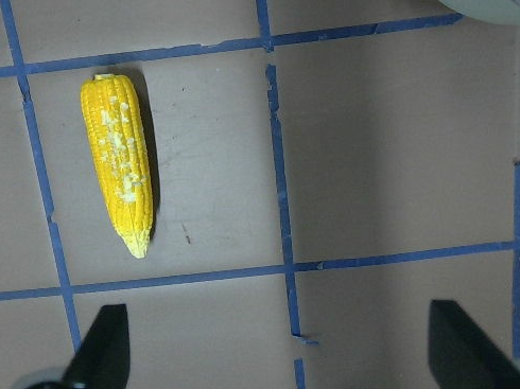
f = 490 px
Question: What distance separates the corn @ (x=109, y=104) from the camera, in centimeters? Digits only.
Answer: 43.2

Question: I'm curious how wide the corn @ (x=109, y=104) is. (in centimeters) Digits only.
Answer: 4.8

Question: The corn @ (x=109, y=104), length end to end, in centimeters? Digits only.
Answer: 18.4

